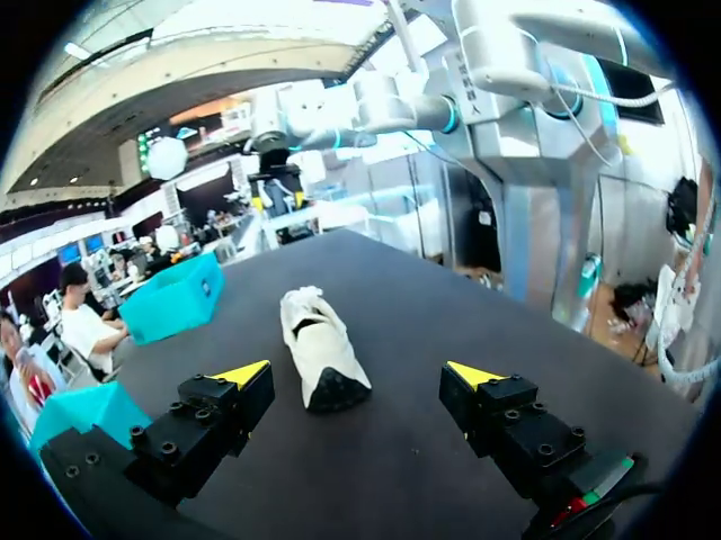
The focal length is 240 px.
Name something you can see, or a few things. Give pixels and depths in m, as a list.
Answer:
- shoe (317, 358): 0.249 m

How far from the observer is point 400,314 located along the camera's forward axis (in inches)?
18.05

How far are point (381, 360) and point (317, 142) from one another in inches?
27.70

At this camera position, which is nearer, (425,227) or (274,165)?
(274,165)

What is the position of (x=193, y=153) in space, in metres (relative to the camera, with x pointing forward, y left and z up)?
(4.760, 4.556, 3.374)

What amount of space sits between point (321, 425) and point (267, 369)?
21.7 centimetres

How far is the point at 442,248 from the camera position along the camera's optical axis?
2.253 meters

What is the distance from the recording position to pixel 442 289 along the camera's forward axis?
20.05 inches

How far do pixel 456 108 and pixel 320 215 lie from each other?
1.761 metres

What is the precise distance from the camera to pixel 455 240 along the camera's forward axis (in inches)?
80.66

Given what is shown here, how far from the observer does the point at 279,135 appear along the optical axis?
0.482 metres

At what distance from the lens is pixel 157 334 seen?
49.9cm

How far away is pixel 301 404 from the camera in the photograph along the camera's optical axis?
293 millimetres

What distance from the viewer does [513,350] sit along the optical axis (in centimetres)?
29.6

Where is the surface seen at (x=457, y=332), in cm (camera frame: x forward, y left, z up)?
(37.1, -16.8, -9.6)

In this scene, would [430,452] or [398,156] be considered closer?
[430,452]

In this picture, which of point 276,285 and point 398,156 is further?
point 398,156

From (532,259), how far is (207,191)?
22.411ft
